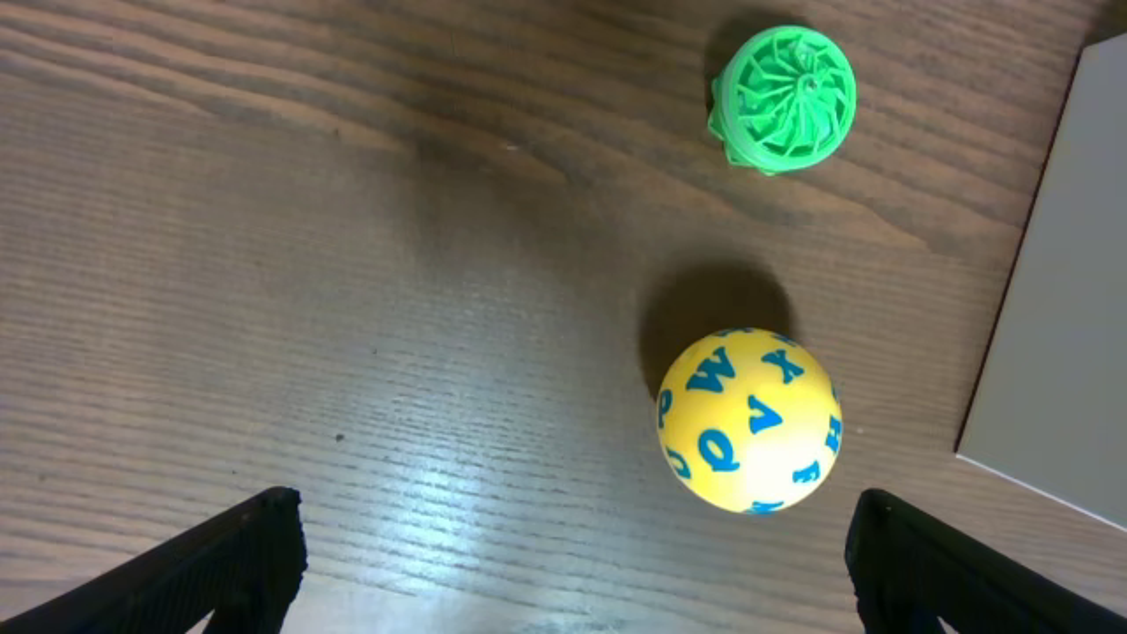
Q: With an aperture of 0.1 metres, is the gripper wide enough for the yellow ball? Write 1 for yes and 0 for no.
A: 1
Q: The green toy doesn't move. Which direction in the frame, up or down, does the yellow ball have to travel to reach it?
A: up
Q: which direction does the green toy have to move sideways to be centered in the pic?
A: left
